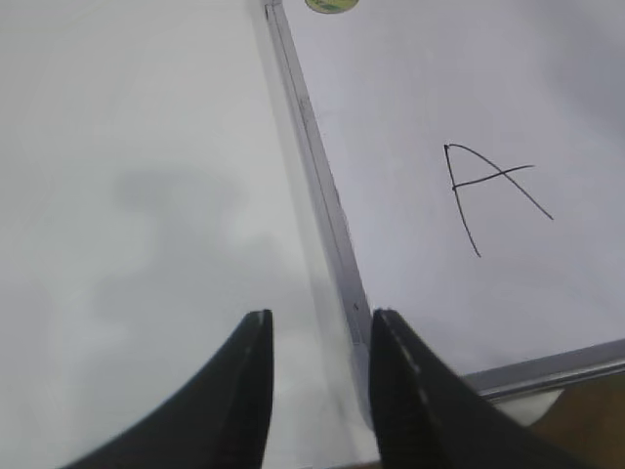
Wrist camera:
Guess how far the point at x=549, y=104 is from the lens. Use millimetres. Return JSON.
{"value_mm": 445}
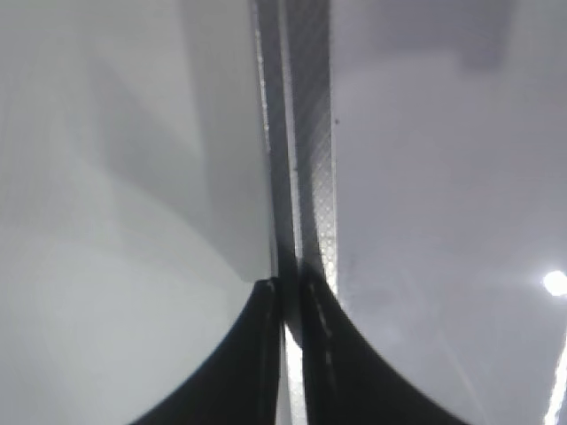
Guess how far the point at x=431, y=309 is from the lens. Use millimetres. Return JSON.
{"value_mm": 149}
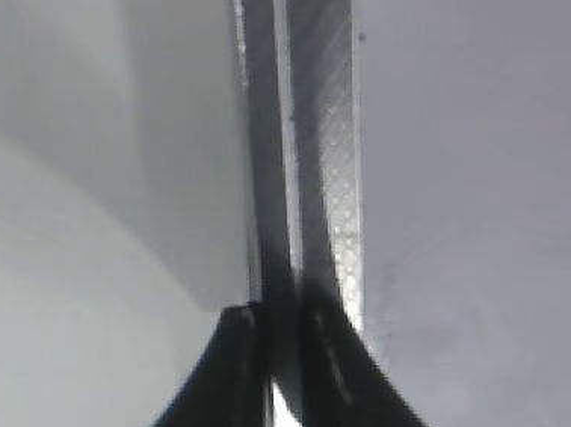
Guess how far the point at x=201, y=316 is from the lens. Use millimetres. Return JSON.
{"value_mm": 138}
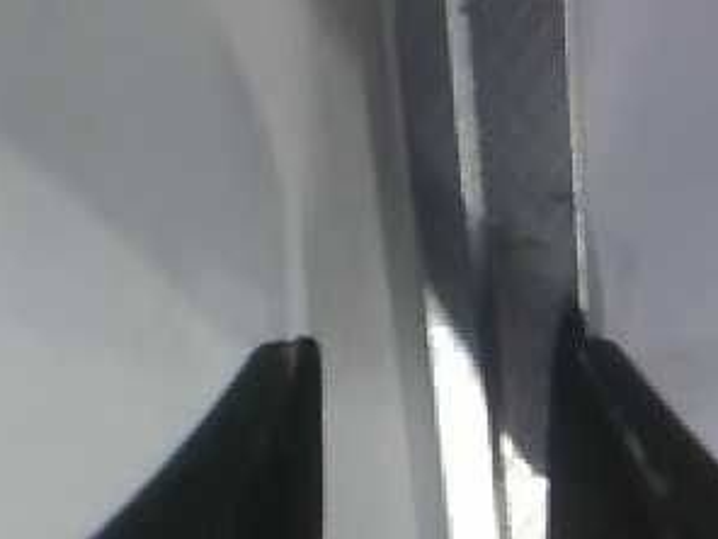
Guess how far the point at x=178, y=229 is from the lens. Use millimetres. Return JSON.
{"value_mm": 130}
